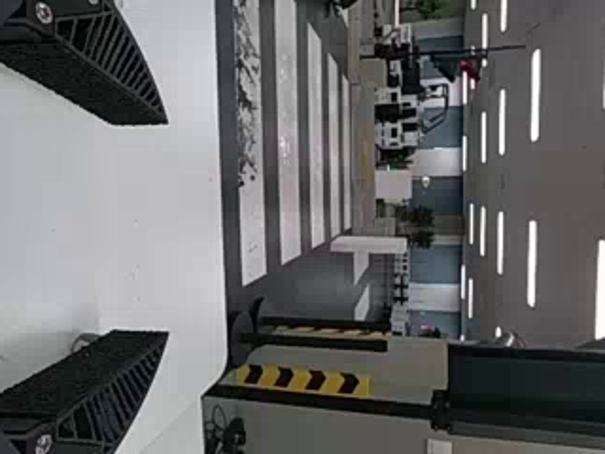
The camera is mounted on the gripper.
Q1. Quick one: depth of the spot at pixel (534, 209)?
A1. approx. 228.4 inches

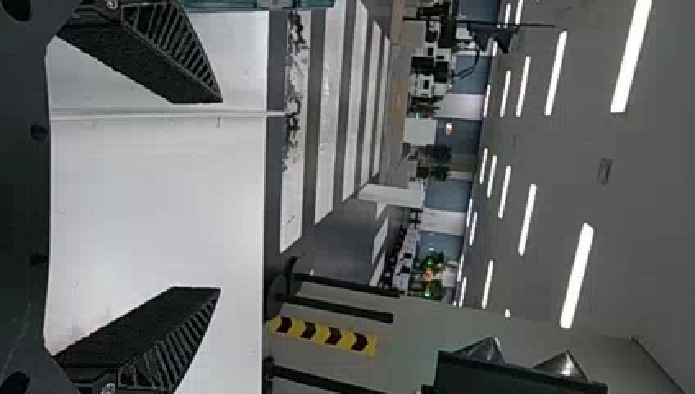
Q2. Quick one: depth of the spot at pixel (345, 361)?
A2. approx. 93.0 inches

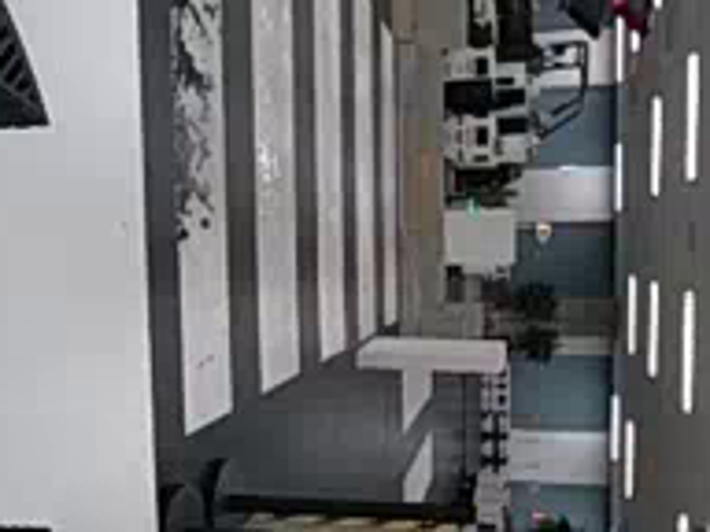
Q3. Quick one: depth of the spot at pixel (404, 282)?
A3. approx. 266.6 inches

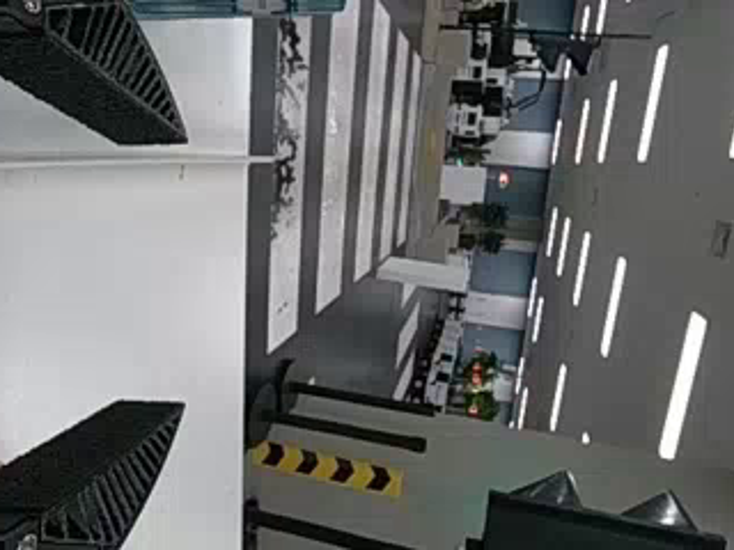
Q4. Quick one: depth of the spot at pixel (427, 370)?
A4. approx. 390.5 inches

